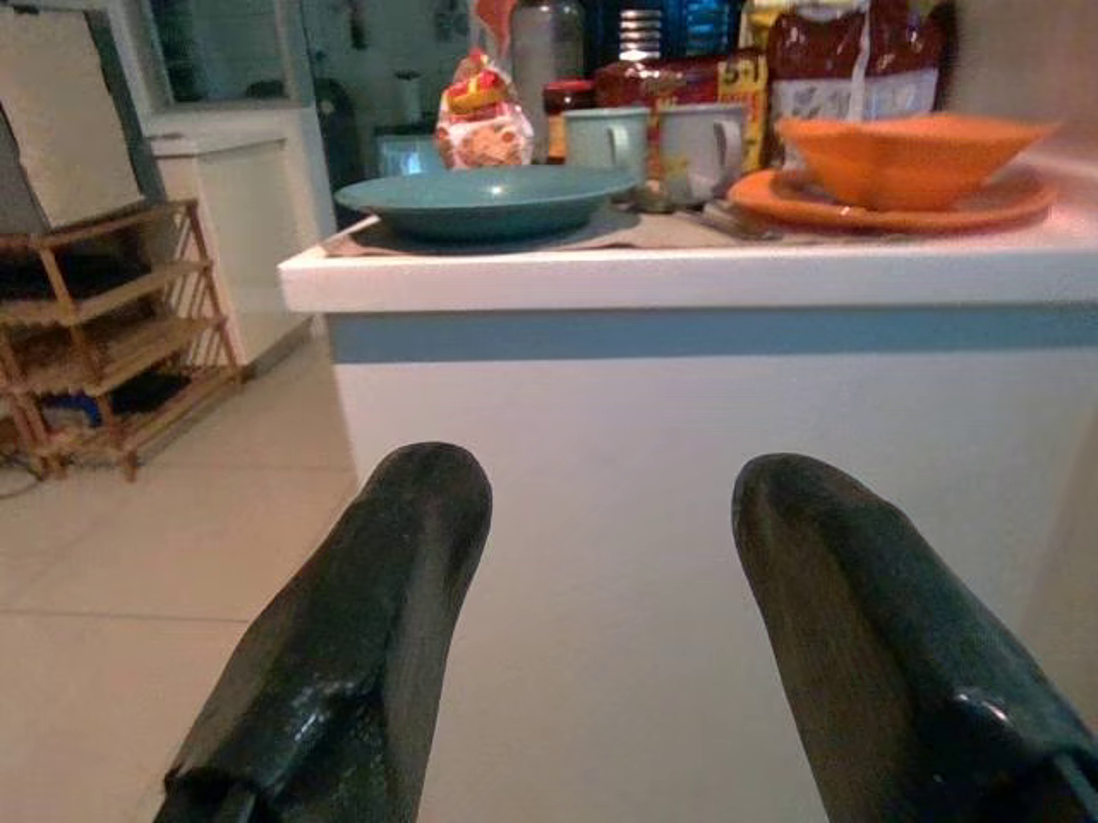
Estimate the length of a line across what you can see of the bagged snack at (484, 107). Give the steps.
Actual size ≈ 8.7 cm
Edge pixels: (439, 111), (519, 105)
Size in the image = √((519 − 439)² + (111 − 105)²) = 80 px
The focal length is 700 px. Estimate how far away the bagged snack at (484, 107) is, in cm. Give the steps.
Depth = focal length × actual size ÷ size in the image = 700 × 8.7 ÷ 80 = 76.1 cm
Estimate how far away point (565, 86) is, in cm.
78.6
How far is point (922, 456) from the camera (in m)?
0.502
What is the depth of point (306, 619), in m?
0.062
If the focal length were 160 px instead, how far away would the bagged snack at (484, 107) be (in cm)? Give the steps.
Depth = focal length × actual size ÷ size in the image = 160 × 8.7 ÷ 80 = 17.4 cm
